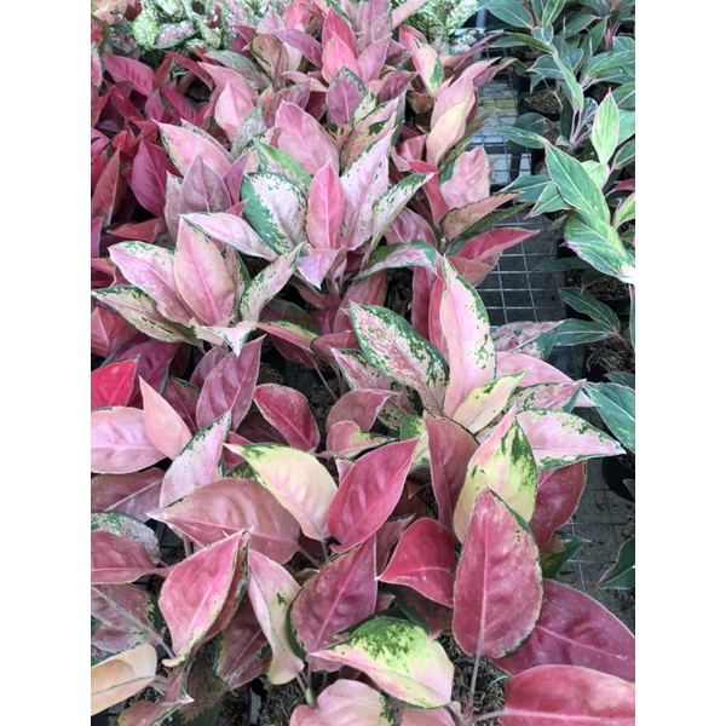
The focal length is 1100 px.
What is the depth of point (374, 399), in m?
1.262
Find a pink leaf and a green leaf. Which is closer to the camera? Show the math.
Pink leaf: at (496, 581), depth ≈ 101.2 cm
Green leaf: at (576, 184), depth ≈ 147.2 cm
Compare the depths: 101.2 < 147.2
Answer: pink leaf
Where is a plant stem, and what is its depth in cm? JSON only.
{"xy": [472, 689], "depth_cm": 105.8}
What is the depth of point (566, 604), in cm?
107.6
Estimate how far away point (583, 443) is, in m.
1.134
